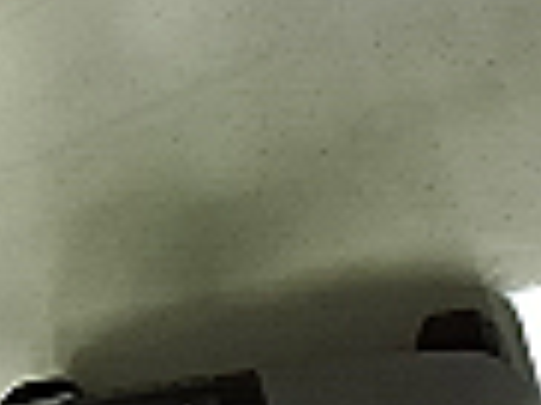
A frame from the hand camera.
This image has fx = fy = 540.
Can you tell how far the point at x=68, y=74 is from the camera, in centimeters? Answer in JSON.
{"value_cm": 83.7}
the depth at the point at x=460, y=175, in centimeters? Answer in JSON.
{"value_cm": 60.0}
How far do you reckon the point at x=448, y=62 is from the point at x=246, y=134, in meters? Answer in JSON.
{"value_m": 0.265}
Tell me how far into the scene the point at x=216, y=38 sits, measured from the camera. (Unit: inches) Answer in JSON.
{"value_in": 28.7}
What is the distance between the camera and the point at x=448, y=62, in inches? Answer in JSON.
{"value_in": 23.8}
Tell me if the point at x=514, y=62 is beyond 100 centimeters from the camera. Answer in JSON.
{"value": false}
